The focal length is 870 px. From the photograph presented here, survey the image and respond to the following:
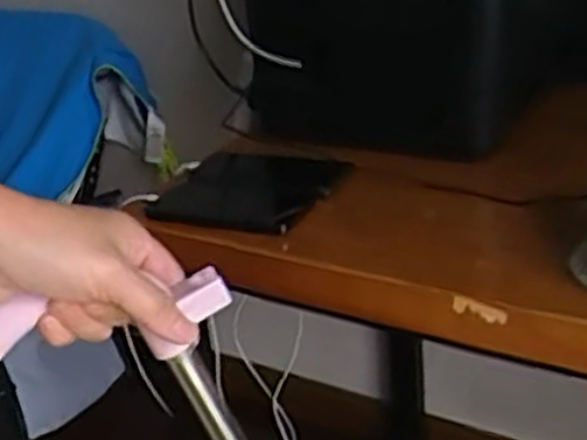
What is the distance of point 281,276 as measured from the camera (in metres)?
0.763

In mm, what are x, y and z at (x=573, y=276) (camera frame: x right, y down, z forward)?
(215, 43, 686)

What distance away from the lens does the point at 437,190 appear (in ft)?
2.787

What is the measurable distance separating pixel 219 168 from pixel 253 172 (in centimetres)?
4.4

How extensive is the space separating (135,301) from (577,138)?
63.4 centimetres

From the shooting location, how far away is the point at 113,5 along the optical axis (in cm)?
170.5

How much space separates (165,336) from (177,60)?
131.8 cm

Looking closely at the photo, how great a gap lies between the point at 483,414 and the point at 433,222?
2.437 ft

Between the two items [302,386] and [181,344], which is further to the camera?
[302,386]

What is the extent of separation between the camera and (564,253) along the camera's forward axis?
721 millimetres

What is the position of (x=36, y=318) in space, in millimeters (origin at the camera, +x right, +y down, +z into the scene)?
(-131, 50, 439)

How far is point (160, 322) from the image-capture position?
17.74 inches

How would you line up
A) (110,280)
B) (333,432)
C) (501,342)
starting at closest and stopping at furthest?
(110,280) → (501,342) → (333,432)

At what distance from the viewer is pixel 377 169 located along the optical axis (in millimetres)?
886

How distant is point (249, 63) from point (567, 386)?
694mm

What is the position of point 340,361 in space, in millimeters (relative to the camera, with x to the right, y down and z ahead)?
(83, 255, 1593)

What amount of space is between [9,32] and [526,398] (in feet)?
3.508

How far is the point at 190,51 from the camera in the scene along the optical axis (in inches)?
66.08

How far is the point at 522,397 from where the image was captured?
1393mm

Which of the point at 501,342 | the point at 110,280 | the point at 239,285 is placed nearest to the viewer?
the point at 110,280

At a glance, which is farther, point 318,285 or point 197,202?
point 197,202

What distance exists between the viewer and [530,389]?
1.372 m

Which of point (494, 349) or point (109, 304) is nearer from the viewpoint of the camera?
point (109, 304)
